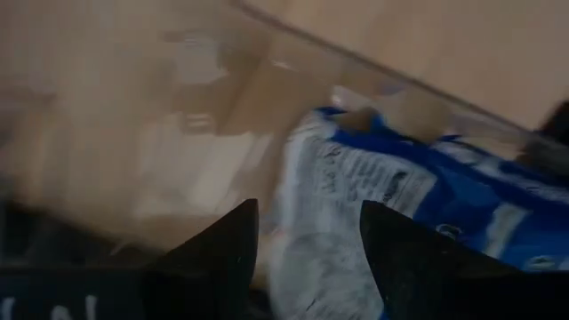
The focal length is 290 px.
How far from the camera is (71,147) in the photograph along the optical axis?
0.602ft

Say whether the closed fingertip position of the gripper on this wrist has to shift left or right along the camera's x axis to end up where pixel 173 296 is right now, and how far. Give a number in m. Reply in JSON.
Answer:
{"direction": "left", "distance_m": 0.026}

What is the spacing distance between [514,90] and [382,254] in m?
0.201

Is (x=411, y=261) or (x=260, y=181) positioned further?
(x=260, y=181)

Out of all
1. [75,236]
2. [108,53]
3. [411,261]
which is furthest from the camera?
[75,236]

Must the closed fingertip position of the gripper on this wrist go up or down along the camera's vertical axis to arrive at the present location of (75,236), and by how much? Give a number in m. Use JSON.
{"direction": "down", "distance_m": 0.032}

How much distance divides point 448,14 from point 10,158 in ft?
0.970

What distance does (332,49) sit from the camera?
0.598 feet

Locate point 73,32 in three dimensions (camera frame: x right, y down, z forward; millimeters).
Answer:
(-121, -74, 161)

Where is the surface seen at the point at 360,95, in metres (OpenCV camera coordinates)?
(0.050, -0.046, 0.195)

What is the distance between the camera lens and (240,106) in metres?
0.187

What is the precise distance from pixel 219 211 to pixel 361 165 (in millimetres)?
107

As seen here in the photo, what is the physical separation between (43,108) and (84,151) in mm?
33

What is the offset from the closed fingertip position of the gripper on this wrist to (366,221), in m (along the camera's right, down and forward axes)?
(0.017, 0.001, -0.011)

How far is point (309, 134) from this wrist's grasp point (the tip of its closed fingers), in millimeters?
83

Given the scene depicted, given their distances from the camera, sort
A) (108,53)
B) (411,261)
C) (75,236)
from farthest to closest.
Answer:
(75,236) > (108,53) > (411,261)

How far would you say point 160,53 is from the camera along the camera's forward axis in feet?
0.559

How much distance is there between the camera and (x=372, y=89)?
19.5cm

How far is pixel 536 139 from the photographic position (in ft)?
0.736

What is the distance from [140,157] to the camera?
0.629 feet

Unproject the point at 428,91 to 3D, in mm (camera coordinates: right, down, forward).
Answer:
(100, -50, 201)

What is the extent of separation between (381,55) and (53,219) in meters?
0.248

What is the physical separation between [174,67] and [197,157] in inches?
2.34

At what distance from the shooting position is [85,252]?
7.87 inches

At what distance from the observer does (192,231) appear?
0.216 meters

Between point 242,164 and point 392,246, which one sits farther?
point 242,164

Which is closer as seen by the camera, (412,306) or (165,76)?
(412,306)
